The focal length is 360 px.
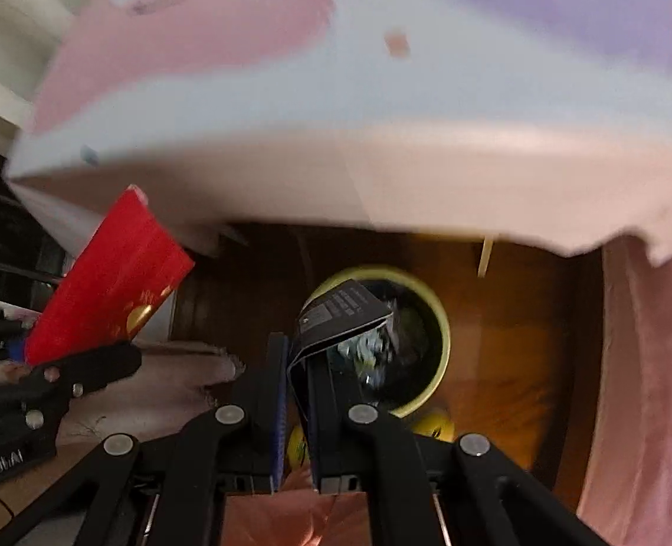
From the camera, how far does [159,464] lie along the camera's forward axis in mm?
65

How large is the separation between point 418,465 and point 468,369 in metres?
0.836

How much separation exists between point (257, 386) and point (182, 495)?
0.044m

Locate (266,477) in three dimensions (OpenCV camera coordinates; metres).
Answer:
(-0.014, 0.046, 0.069)

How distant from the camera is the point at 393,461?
0.068 metres

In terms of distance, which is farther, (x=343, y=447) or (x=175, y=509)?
(x=343, y=447)

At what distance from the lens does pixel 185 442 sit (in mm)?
69

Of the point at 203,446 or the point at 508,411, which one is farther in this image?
the point at 508,411

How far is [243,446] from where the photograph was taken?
76 mm

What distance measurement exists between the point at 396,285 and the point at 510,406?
452 mm

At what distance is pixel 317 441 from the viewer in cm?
8.0

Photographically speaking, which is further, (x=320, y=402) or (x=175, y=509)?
(x=320, y=402)

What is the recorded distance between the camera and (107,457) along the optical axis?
5.9cm

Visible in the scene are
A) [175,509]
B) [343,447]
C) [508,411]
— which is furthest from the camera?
[508,411]

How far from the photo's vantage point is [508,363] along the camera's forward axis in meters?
0.793

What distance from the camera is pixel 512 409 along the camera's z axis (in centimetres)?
77.0

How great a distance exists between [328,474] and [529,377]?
0.885m

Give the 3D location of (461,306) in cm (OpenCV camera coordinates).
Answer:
(31.1, 8.4, 84.2)

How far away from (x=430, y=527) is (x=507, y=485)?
0.074ft

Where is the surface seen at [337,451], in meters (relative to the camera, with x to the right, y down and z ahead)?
(0.001, 0.043, 0.077)

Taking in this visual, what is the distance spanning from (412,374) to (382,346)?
0.300 ft

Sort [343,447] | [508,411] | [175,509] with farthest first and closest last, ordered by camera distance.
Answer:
1. [508,411]
2. [343,447]
3. [175,509]

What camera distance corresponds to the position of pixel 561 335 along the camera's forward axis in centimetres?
76.8
